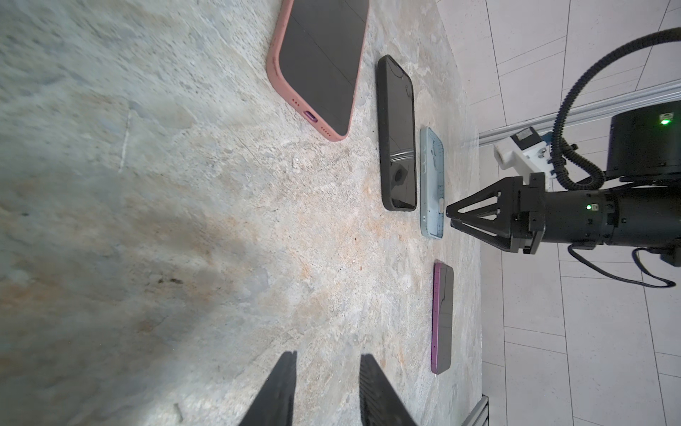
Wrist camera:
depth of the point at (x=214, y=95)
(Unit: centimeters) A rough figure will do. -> 12
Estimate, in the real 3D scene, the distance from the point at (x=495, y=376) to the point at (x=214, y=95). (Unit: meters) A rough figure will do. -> 0.85
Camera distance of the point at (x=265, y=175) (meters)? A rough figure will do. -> 0.14
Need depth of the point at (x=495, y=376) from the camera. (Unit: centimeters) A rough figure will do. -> 64
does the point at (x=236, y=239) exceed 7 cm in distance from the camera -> yes
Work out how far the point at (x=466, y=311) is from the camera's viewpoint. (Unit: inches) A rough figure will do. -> 20
